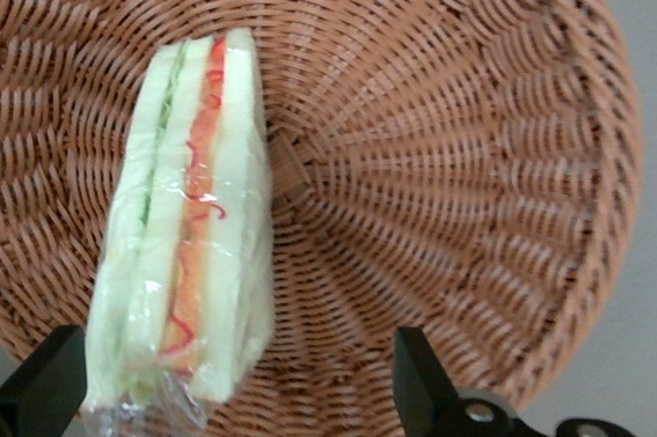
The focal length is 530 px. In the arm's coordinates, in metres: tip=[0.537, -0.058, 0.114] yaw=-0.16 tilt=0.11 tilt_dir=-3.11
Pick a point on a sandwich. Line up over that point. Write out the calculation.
Sandwich: at (184, 275)
Where the gripper would land: (251, 311)
Gap right in the picture ≈ -0.020 m
Gap up in the picture ≈ 0.015 m
Picture right, in the arm's axes = (cos(yaw), sin(yaw)) = (cos(-0.16), sin(-0.16)) = (0.987, -0.159)
Picture up, in the arm's axes = (-sin(yaw), cos(yaw)) = (0.159, 0.987)
Move = gap right * picture right + gap up * picture up = -0.020 * (0.987, -0.159) + 0.015 * (0.159, 0.987) = (-0.017, 0.018) m
Goal = tip + move = (0.537, -0.058) + (-0.017, 0.018) = (0.520, -0.040) m
Length of the move = sqrt((-0.017)^2 + 0.018^2) = 0.025 m
Already lined up (within 0.02 m)? 0.025 >= 0.02, so no
